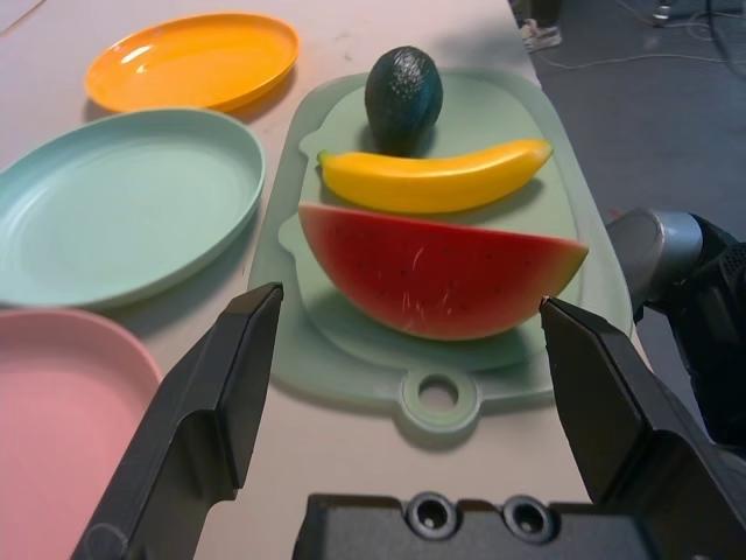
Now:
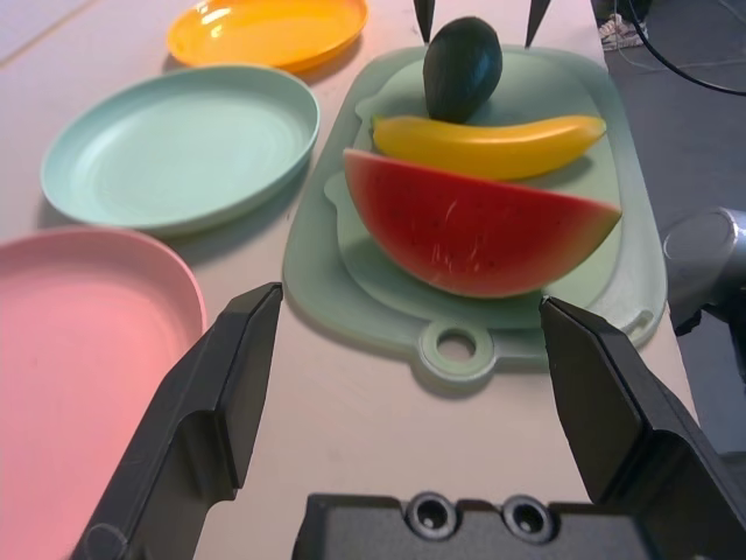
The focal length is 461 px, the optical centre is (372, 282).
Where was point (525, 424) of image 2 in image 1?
[519, 469]
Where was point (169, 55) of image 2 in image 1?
[90, 99]
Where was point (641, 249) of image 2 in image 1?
[602, 268]
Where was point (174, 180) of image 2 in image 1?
[113, 241]
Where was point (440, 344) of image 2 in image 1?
[421, 394]
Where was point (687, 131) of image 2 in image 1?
[607, 124]
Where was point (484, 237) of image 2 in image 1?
[454, 282]
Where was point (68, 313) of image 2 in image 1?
[5, 411]
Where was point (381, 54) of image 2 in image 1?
[318, 85]
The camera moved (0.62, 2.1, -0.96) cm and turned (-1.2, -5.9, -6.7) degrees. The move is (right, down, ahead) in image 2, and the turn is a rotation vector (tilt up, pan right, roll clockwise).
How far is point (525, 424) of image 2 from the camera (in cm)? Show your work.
Match in image 1: (519, 469)
Lens distortion: small
Without the rotation = (519, 469) rotated by (1.2, 5.9, 6.7) degrees = (548, 484)
Disparity in y = 484 − 424 = 60 px
Pixels from centre = 484 − 282 = 202 px
Depth = (focal length × move down − pixels from centre × move ahead) / disparity = (461 × 2.1 − 202 × (-0.96)) / 60 = (968.1 − (-193.92)) / 60 = 1162.02 / 60 = 19.4 cm
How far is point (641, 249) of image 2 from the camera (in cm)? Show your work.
Match in image 1: (602, 268)
Lens distortion: small
Without the rotation = (602, 268) rotated by (1.2, 5.9, 6.7) degrees = (665, 289)
Disparity in y = 289 − 249 = 40 px
Pixels from centre = 289 − 282 = 7 px
Depth = (focal length × move down − pixels from centre × move ahead) / disparity = (461 × 2.1 − 7 × (-0.96)) / 40 = (968.1 − (-6.72)) / 40 = 974.82 / 40 = 24.4 cm
